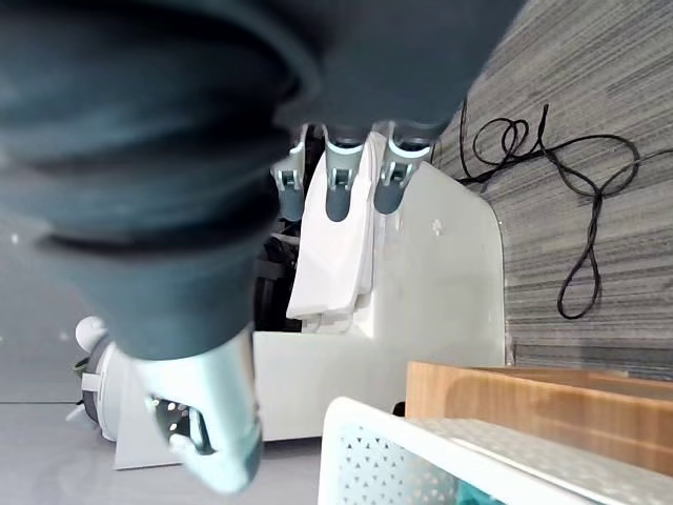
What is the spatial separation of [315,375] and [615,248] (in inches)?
23.79

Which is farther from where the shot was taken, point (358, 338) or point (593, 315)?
point (593, 315)

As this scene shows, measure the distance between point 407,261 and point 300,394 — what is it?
0.956 ft

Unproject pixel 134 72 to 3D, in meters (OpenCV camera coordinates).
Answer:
(-0.020, -0.020, 0.033)

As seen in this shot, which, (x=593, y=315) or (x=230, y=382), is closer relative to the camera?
(x=230, y=382)

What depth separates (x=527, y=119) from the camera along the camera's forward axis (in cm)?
77.9

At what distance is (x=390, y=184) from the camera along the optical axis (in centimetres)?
16.6

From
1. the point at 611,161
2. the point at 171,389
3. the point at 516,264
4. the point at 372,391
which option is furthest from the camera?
the point at 516,264

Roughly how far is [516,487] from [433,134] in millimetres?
169

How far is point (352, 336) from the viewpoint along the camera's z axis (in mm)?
507

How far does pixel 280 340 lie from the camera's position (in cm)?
45.4

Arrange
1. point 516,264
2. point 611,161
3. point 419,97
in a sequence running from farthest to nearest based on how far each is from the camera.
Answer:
1. point 516,264
2. point 611,161
3. point 419,97

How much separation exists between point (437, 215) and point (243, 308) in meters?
0.62

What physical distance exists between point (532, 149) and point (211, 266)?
0.91 m

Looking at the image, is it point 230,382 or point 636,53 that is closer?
point 230,382

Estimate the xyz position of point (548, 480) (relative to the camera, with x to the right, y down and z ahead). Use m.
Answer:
(0.112, 0.109, 0.159)

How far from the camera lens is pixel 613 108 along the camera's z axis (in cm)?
61.3

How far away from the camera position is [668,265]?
1.697 feet

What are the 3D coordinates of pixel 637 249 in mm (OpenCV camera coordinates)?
(555, -27, 559)

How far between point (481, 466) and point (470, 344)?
0.50m

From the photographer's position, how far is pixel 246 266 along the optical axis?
0.07 metres

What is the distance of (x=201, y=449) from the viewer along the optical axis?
103mm

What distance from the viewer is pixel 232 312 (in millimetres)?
75
